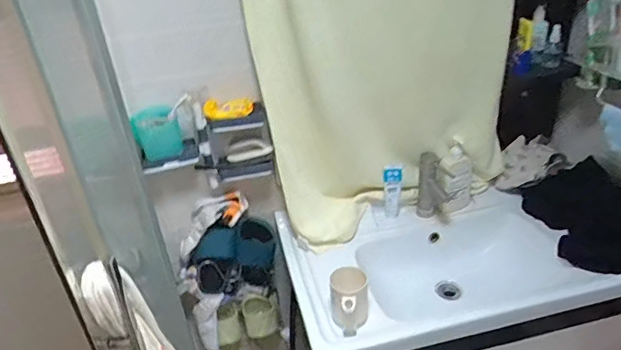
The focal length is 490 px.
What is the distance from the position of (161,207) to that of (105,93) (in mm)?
310

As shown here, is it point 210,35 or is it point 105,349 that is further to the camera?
point 210,35

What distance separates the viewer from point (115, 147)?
3.619 ft

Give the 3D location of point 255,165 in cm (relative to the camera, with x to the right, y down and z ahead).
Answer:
(-13.4, -2.3, 118.9)

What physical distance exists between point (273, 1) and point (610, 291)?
911 millimetres

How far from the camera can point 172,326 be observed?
4.683 feet

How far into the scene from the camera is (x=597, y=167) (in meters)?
1.06

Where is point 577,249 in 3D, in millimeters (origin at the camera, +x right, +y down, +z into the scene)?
(609, 170, 1119)

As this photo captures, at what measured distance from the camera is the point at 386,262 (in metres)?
1.31

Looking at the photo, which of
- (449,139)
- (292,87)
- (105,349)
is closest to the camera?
(105,349)

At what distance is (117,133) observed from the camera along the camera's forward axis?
1097 millimetres

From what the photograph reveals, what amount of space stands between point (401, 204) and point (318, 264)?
29.2 cm

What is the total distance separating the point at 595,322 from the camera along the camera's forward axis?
1.03 metres

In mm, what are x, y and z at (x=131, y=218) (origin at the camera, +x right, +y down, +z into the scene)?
(-442, 106, 1210)

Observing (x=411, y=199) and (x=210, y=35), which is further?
(x=411, y=199)

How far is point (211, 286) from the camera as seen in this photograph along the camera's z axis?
130.1 cm

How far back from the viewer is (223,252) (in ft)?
4.14

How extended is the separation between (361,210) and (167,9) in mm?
683

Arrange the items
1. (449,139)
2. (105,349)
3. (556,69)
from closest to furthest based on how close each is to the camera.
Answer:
(105,349) < (556,69) < (449,139)

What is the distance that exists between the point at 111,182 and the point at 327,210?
538 mm

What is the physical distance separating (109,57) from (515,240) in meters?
1.02

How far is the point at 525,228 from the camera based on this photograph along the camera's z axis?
1200mm
